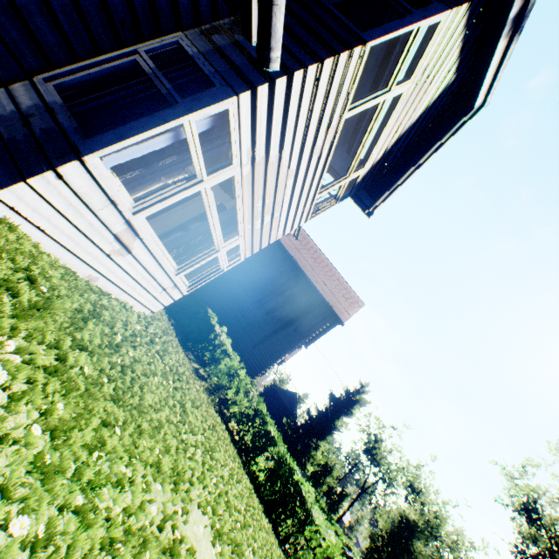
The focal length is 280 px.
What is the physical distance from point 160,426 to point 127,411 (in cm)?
89

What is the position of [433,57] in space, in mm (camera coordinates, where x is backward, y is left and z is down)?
(-4598, -2536, -3657)

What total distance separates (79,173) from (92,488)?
2627 millimetres

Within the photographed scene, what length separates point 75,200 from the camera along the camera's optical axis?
278 centimetres

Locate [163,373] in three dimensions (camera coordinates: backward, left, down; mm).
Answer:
(-4941, 2046, 1660)

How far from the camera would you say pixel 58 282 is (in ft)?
9.53

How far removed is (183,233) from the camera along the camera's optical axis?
6441mm

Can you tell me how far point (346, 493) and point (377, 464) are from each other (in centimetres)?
914

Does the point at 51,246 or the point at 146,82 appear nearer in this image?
the point at 51,246

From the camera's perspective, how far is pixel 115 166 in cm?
289

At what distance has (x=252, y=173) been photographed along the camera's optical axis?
13.7ft

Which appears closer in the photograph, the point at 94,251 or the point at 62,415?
the point at 62,415

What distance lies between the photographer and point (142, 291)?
5043 millimetres

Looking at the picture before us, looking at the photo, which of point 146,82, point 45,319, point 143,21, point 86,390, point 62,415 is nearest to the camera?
point 62,415

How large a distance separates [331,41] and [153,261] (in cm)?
387

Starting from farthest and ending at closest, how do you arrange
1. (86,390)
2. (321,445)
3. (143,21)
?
1. (321,445)
2. (143,21)
3. (86,390)

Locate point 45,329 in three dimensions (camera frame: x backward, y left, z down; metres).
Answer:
(-2.25, 1.88, 0.40)

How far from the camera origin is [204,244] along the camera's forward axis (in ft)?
19.2

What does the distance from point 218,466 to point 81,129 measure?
6112mm

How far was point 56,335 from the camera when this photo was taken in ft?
7.64

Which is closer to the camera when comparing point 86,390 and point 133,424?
point 86,390

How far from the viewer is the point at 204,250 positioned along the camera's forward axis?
6031 millimetres

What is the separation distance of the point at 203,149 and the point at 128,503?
397 cm
